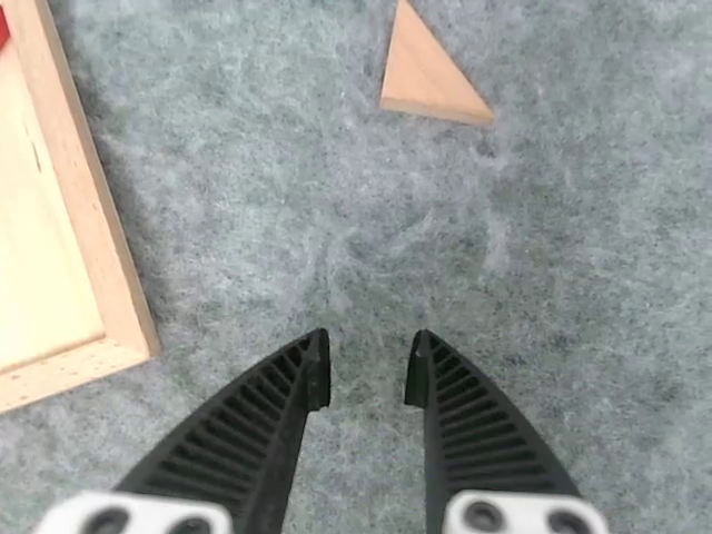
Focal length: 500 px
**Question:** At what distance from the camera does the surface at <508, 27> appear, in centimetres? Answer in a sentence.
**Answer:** The distance between the lens and the surface at <508, 27> is 16.1cm.

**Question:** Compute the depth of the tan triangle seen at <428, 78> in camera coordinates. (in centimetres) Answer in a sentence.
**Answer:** Looking through the camera, the tan triangle seen at <428, 78> is about 15.2cm away.

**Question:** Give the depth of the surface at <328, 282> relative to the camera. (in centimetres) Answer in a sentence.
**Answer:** The picture puts the surface at <328, 282> at a depth of 15.2cm.

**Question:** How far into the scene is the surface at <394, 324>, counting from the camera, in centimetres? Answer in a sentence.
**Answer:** The range from the camera to the surface at <394, 324> is 15.1cm.

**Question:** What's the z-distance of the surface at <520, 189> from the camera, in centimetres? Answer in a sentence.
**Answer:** The distance from the camera to the surface at <520, 189> comes out to 15.6cm.

